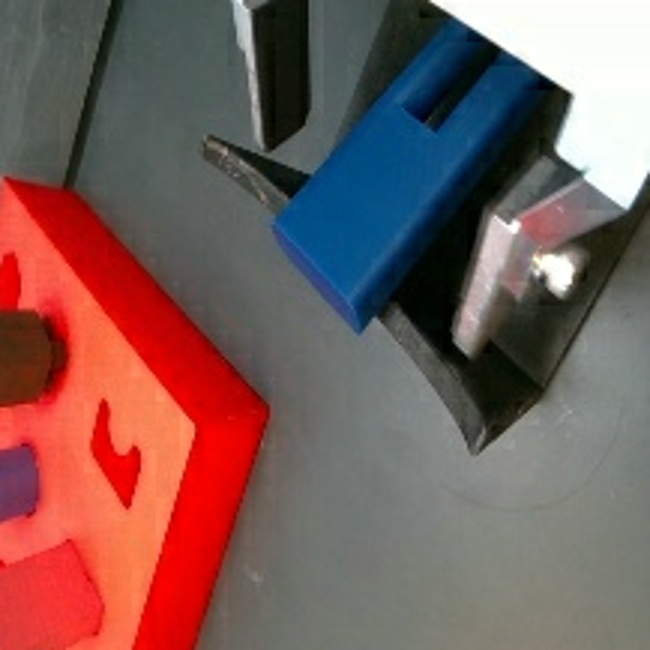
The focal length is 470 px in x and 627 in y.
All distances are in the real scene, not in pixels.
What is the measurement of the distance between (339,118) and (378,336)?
0.081 m

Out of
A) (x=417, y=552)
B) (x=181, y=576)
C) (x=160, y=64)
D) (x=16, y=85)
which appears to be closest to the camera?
(x=417, y=552)

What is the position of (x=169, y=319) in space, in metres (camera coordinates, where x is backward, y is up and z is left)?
(-0.274, 0.003, 0.090)

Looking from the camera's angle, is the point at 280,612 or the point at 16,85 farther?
the point at 16,85

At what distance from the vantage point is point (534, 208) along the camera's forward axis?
9.8 cm

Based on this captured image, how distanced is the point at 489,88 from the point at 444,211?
1.40 inches

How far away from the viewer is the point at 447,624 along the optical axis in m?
0.194

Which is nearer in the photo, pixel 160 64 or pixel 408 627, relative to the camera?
pixel 408 627

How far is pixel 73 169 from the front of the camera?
0.360 metres

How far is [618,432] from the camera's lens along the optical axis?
15.8 cm

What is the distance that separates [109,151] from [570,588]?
13.23 inches

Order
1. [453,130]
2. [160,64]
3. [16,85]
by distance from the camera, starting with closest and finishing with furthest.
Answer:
1. [453,130]
2. [160,64]
3. [16,85]

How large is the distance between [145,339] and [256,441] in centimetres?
7.0

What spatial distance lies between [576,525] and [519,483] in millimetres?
21

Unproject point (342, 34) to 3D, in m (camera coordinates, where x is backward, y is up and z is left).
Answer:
(-0.220, 0.104, -0.009)

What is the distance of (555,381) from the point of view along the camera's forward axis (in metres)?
0.169

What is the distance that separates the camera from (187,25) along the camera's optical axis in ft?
0.935

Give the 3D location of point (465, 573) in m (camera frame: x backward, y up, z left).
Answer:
(-0.190, -0.076, -0.057)

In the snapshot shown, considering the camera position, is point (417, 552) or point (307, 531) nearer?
point (417, 552)

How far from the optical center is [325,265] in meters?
0.135

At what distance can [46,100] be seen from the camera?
0.334 meters

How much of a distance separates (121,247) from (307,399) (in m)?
0.169

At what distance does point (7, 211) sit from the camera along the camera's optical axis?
316 mm
